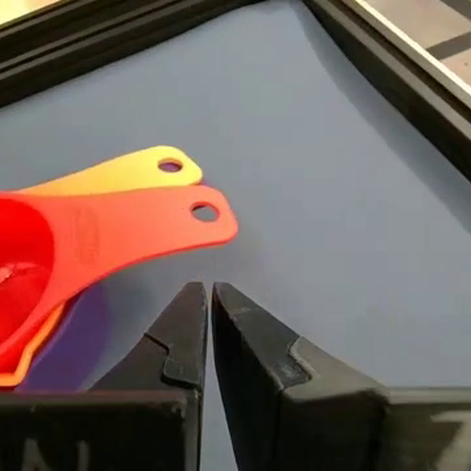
the handle seen at (153,168) offset from the fingertips along pointing direction: 82 mm
pre-approach end effector alignment for the handle seen at (153,168): left 19 mm and up 19 mm
